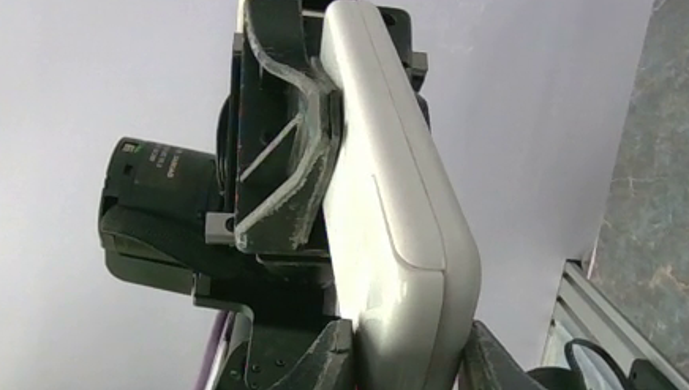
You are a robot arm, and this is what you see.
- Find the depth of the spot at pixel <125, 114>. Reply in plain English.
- It's roughly 71.0 centimetres from the lens.
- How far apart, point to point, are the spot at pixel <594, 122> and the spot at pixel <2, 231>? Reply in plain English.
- Straight line: 62.7 centimetres.
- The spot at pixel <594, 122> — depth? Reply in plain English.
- About 71.1 centimetres.
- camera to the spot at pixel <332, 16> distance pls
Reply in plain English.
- 20.0 centimetres or so.
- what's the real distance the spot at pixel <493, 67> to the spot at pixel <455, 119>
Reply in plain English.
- It's about 6.5 centimetres.
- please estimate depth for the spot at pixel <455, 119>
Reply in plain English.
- Maybe 71.2 centimetres.
